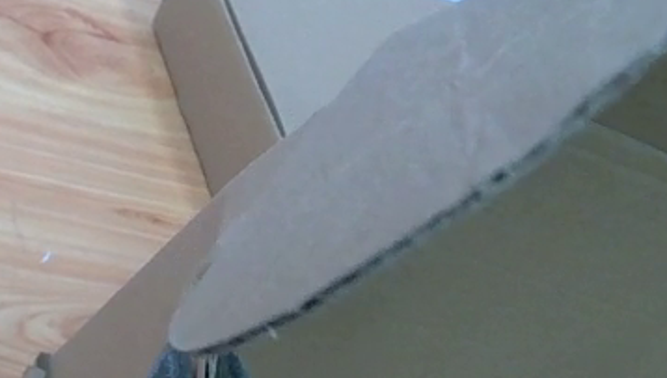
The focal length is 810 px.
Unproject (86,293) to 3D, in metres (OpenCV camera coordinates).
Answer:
(-0.107, 0.045, 0.337)

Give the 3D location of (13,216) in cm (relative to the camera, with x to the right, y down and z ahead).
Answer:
(-14.1, 1.2, 33.9)

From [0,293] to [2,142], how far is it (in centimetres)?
8.2

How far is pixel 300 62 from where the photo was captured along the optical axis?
0.419m

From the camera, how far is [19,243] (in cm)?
33.3

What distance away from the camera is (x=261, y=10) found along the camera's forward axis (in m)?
0.428

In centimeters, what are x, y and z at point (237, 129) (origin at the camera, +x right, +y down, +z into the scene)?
(-4.8, -2.9, 39.8)

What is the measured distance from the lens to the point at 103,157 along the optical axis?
1.281 ft

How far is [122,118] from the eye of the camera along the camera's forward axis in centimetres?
41.5

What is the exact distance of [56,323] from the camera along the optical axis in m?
0.319

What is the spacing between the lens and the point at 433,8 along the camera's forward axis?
53.9 centimetres

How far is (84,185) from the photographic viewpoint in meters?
0.374

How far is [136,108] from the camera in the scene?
1.396ft
